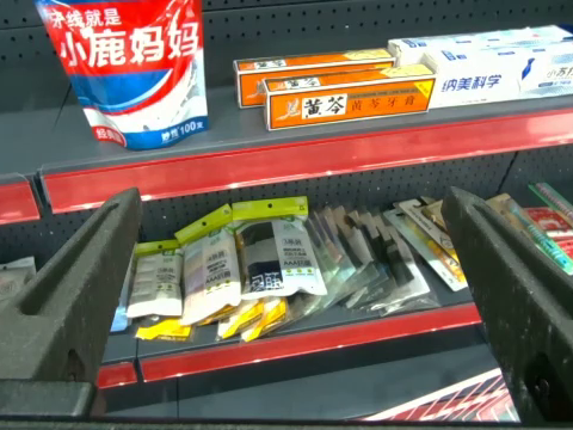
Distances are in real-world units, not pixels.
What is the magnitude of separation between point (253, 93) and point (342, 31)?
0.289 meters

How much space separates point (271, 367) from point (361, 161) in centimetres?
73.5

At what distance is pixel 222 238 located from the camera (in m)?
0.765

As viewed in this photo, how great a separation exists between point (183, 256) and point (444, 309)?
0.503 m

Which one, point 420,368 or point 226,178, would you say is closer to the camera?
point 226,178

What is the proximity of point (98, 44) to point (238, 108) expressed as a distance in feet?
0.546

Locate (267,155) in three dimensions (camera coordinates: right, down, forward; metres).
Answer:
(-0.021, -0.061, 0.413)

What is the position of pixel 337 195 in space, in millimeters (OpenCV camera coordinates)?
(108, -43, 896)

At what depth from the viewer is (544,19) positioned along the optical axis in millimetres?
781

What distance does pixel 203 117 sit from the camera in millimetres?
423

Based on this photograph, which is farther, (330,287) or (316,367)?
(316,367)

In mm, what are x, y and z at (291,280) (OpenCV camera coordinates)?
(6, 109, 674)

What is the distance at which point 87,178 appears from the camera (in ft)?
1.263

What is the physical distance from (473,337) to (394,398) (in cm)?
27.2

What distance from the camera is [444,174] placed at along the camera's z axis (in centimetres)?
95.3

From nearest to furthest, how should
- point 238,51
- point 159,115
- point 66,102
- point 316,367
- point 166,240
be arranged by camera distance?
point 159,115, point 66,102, point 238,51, point 166,240, point 316,367

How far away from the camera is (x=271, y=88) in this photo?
40.8 cm

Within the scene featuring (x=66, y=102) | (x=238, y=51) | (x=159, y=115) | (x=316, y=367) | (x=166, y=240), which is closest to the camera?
(x=159, y=115)

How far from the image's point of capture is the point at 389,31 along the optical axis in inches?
27.50

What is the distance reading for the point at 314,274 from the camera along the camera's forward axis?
0.696 metres

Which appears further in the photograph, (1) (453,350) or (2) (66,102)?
(1) (453,350)

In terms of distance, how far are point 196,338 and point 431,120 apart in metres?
0.520

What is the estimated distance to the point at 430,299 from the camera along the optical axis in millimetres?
749
